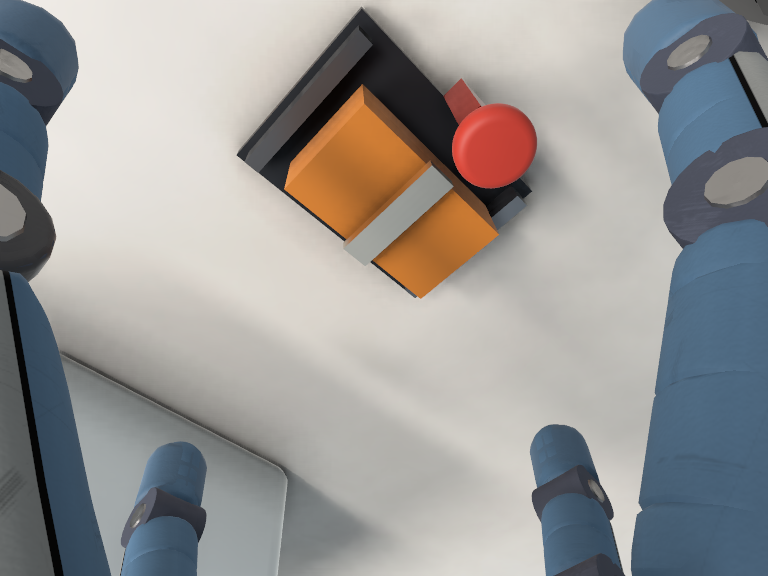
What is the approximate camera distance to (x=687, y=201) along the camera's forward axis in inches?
2.60

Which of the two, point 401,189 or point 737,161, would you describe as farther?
point 401,189

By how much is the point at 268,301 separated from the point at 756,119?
247 mm

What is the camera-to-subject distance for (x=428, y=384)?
32.9cm

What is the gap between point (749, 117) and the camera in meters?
0.068

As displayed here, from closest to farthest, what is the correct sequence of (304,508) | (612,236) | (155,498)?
(155,498), (612,236), (304,508)

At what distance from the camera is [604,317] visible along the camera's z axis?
30.6 cm

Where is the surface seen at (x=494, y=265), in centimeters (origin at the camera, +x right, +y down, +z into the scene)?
(5.8, -1.2, 28.1)

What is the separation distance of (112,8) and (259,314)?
153mm

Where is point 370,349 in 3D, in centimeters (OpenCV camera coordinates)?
(-0.8, 3.6, 31.0)

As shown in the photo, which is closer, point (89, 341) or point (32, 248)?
point (32, 248)

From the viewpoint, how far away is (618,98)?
0.771ft

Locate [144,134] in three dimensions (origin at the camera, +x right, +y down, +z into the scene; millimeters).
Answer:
(-104, -67, 233)

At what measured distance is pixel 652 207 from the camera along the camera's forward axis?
0.875 feet

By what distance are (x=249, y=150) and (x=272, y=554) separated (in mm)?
231

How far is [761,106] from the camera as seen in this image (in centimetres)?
6.8

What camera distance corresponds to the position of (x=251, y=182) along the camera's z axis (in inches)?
9.76

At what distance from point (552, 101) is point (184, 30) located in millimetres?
155

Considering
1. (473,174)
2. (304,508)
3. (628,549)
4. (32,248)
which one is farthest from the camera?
(628,549)

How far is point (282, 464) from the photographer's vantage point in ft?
1.196

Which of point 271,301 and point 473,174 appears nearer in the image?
point 473,174

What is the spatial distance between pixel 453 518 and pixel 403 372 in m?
0.161

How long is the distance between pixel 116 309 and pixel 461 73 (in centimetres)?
21.1
